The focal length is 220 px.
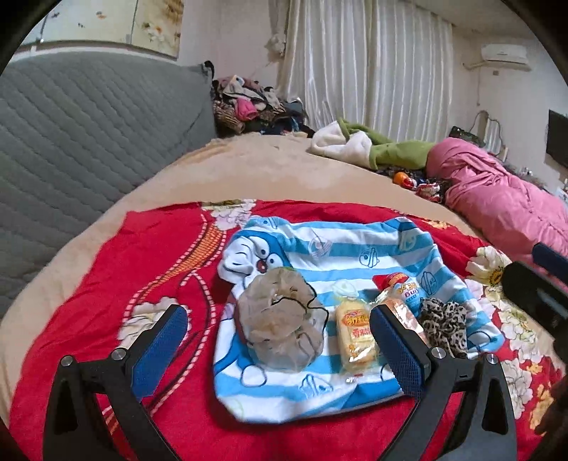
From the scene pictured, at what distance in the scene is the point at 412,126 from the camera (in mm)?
2105

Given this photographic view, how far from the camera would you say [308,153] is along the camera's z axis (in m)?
0.99

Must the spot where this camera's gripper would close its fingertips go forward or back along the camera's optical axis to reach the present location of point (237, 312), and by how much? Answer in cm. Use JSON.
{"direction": "forward", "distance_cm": 6.8}

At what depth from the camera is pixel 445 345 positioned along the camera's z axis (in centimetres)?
16.8

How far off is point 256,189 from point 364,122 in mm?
2245

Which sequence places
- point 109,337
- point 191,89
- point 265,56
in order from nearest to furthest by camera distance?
1. point 109,337
2. point 191,89
3. point 265,56

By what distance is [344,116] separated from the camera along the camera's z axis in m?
2.08

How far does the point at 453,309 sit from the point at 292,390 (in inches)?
8.47

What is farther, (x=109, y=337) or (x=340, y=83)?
(x=340, y=83)

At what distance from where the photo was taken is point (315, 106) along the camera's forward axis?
6.767 ft

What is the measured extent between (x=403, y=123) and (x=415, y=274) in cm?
268.1

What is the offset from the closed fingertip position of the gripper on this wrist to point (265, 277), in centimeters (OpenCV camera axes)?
(-1.5, 0.1, 9.4)

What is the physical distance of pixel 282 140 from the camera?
4.090 feet

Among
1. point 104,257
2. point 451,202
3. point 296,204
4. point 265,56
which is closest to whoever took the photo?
point 104,257

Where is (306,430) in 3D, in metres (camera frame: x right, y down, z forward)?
(0.023, 0.170, 0.144)

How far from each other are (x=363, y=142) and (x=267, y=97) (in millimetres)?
1227

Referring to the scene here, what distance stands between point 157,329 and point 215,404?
137 millimetres

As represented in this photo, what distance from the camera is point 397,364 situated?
2.91 inches

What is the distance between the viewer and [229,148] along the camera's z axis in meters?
0.98

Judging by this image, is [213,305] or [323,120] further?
[323,120]

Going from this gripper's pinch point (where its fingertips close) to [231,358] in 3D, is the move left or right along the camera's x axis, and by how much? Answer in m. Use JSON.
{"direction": "left", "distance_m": 0.043}

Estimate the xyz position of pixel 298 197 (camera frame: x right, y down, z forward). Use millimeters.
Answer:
(45, -113, 541)

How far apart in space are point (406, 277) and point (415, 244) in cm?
9.6

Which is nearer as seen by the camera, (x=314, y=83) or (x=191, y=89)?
(x=191, y=89)

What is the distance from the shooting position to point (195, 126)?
1.09 metres

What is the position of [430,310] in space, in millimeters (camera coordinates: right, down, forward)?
(182, 82, 213)

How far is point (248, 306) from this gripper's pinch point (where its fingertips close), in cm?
7.3
